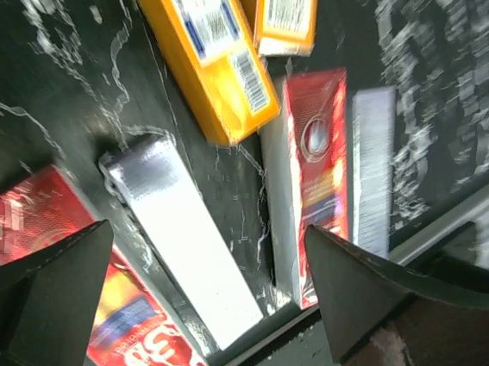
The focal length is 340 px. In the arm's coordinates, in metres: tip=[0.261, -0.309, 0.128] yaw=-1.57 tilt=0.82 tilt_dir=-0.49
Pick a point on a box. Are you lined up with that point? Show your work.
Box: at (194, 15)
Spot straight below the gripper: (157, 201)
Error right in the picture ~ 0.022 m
Error up in the picture ~ 0.113 m
Picture right, in the arm's axes = (cos(yaw), sin(yaw)) = (cos(-1.57), sin(-1.57)) = (0.001, -1.000)
Picture up, in the arm's axes = (-sin(yaw), cos(yaw)) = (1.000, 0.001)
Move = error right * picture right + error up * picture up = 0.022 * (0.001, -1.000) + 0.113 * (1.000, 0.001) = (0.113, -0.022) m
Target = tip + move = (0.261, -0.309) + (0.113, -0.022) = (0.374, -0.331) m
Distance to move = sqrt(0.113**2 + (-0.022)**2) = 0.115 m
Lined up (within 0.02 m)? 0.115 >= 0.02, so no
